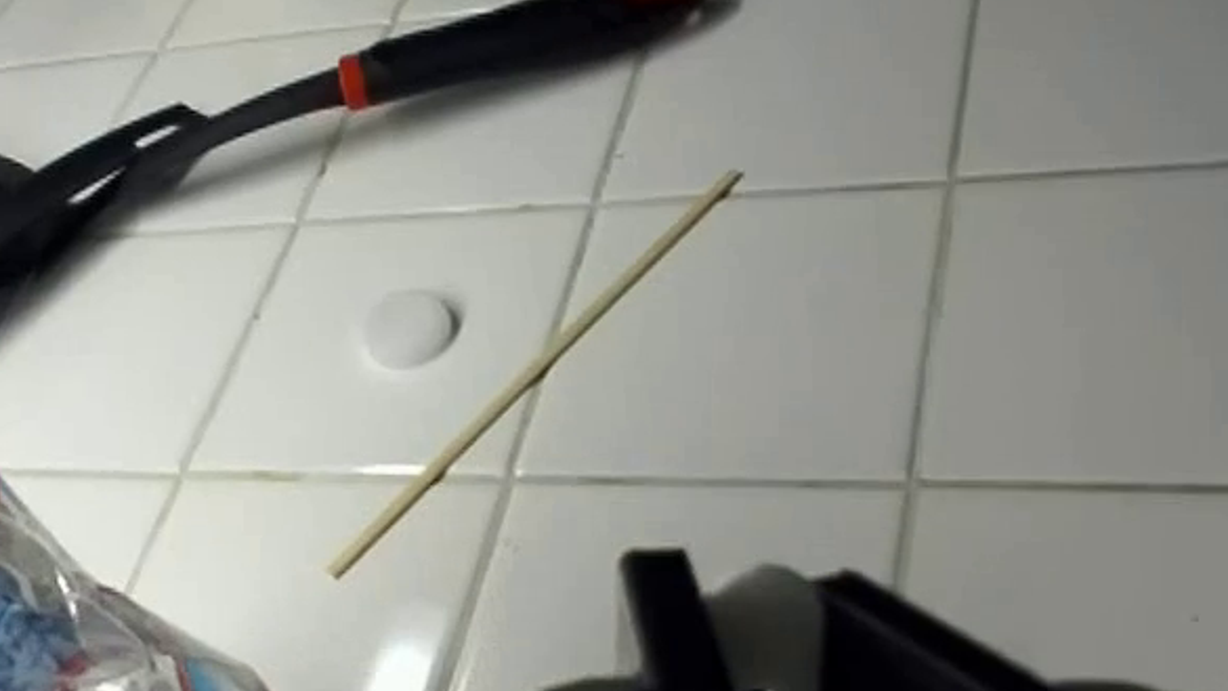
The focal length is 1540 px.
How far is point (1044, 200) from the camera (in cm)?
43.3
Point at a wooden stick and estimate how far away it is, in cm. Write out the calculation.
Position in the image: (723, 187)
Endpoints: (331, 575), (733, 173)
Apparent size = sqrt((733 - 331)^2 + (575 - 173)^2) = 569 px
True size ≈ 17.9 cm
Distance = focal length * true size / apparent size = 1540 * 17.9 / 569 = 48.4 cm
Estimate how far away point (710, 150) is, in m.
0.496
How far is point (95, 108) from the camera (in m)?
0.650
